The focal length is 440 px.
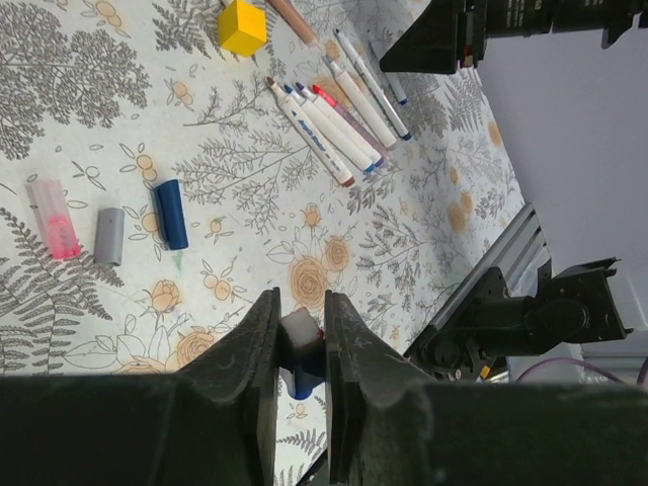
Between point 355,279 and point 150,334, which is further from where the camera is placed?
point 355,279

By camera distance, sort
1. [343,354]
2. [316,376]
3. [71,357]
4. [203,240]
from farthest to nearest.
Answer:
[203,240], [71,357], [316,376], [343,354]

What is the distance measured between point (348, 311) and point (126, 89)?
218mm

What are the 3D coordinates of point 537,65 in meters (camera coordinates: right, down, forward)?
(0.309, -0.258, 0.636)

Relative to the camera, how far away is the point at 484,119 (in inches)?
25.47

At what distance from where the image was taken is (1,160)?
207mm

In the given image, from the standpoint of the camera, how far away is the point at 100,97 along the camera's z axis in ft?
0.81

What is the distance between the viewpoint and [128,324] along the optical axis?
23.4 centimetres

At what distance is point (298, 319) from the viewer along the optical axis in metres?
0.12

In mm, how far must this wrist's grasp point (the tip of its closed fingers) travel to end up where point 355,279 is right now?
228

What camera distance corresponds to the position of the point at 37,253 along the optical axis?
210mm

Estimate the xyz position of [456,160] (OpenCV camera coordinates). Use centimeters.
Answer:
(16.7, -10.4, 55.3)

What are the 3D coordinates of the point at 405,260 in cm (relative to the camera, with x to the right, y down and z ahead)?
(8.0, 1.8, 43.3)

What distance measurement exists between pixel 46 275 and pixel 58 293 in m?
0.01

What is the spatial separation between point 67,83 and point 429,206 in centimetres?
36.2

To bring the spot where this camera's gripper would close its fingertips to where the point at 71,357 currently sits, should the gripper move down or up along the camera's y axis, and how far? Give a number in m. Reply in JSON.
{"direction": "down", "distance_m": 0.037}

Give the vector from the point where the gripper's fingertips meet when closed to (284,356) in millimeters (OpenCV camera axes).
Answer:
(-6, 11, -31)

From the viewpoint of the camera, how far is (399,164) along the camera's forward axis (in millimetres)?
459

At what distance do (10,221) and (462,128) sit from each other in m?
0.53

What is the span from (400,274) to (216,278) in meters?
0.20

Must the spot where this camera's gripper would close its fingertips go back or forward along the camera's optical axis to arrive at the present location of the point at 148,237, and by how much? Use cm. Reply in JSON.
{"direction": "forward", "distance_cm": 10.2}

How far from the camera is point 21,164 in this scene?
212 millimetres

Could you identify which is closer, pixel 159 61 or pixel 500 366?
pixel 159 61

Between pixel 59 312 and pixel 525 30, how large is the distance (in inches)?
16.51

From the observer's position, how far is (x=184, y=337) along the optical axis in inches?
10.07

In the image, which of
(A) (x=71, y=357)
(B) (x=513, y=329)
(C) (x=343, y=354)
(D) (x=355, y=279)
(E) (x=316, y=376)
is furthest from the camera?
(B) (x=513, y=329)
